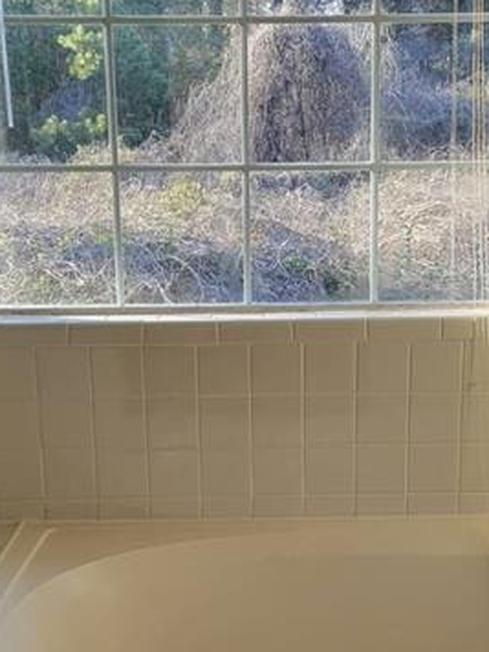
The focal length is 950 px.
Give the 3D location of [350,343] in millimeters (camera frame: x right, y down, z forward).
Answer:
(221, 39, 1974)

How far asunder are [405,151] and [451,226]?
7.2 inches

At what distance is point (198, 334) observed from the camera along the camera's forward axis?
198 cm

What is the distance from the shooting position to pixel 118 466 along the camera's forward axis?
79.3 inches

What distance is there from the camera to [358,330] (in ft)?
6.46

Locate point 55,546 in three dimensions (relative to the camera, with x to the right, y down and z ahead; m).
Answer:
(-0.39, 0.46, 1.91)

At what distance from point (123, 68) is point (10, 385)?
695mm

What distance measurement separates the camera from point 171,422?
200cm

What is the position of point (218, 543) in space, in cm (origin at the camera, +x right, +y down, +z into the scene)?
(-5, 45, 192)

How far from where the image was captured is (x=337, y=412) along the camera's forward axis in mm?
1996

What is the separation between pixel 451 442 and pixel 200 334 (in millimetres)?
580

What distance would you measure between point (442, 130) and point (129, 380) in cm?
83

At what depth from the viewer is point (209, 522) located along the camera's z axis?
201 centimetres

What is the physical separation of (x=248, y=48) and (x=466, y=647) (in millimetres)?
1310

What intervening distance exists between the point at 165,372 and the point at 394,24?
846mm

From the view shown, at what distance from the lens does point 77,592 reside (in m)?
1.78

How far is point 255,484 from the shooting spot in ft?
6.62

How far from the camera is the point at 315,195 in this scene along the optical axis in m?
2.04
